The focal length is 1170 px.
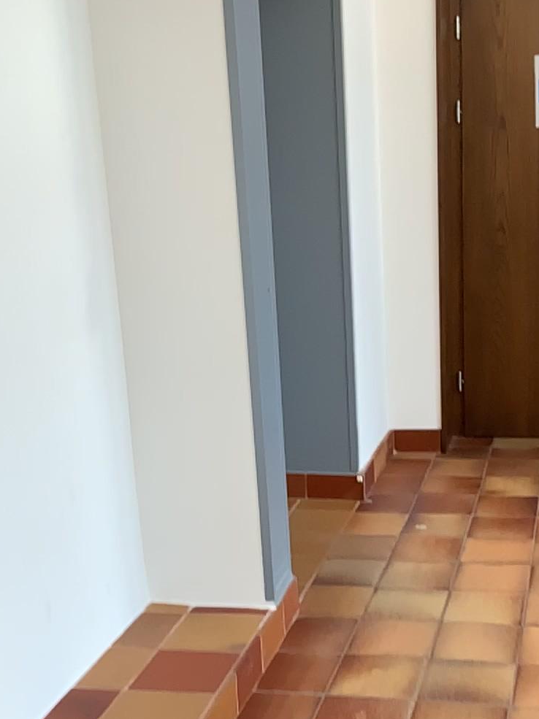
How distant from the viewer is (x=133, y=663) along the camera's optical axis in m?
3.15

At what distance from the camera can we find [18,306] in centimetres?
279

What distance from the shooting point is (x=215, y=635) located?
132 inches

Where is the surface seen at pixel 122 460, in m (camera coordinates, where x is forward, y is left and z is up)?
(3.38, 0.43, -0.29)

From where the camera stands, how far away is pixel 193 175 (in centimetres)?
323

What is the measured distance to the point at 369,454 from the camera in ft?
16.1

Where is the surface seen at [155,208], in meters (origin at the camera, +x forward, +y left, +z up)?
(3.25, 0.31, 0.41)

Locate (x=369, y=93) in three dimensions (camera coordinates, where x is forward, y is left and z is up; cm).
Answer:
(465, -39, 104)

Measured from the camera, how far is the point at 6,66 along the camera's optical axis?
2770mm

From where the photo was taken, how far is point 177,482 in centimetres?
343

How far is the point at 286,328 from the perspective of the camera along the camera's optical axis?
4.64 metres

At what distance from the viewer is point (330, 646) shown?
341 centimetres
